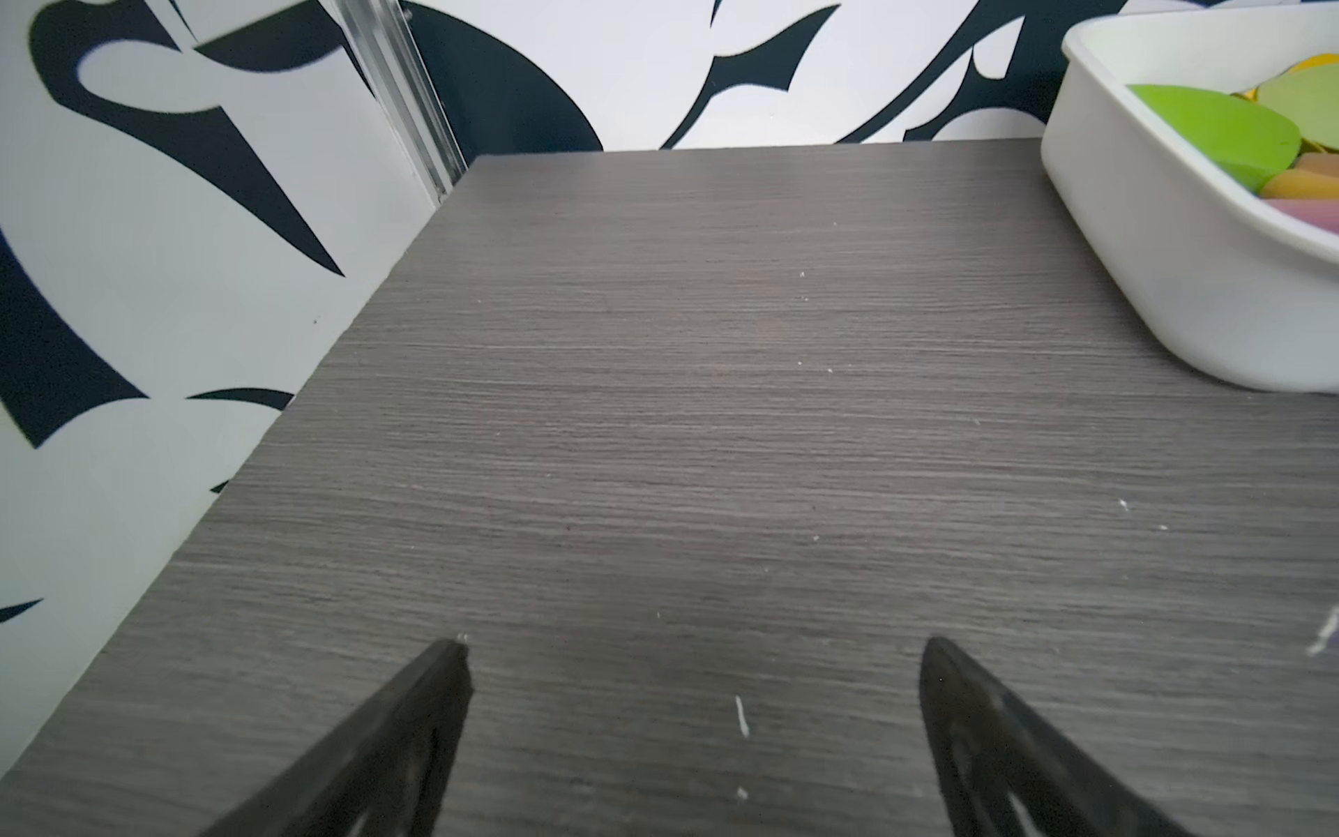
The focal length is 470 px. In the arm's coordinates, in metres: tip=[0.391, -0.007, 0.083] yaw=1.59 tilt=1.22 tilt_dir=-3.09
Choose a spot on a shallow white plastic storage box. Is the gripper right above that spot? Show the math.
Shallow white plastic storage box: at (1224, 271)
Where the gripper would land: (699, 733)
Error right in the picture ≈ 0.200 m
Error up in the picture ≈ 0.123 m
Picture right, in the arm's axes = (cos(yaw), sin(yaw)) = (cos(1.59), sin(1.59)) = (-0.019, 1.000)
Picture up, in the arm's axes = (-sin(yaw), cos(yaw)) = (-1.000, -0.019)
Move = error right · picture right + error up · picture up = 0.200 · (-0.019, 1.000) + 0.123 · (-1.000, -0.019) = (-0.127, 0.198) m
Target = tip + move = (0.391, -0.007) + (-0.127, 0.198) = (0.264, 0.191) m
Distance to move = √((-0.127)² + 0.198²) = 0.235 m
Lined up (within 0.02 m)? 0.235 ≥ 0.02, so no
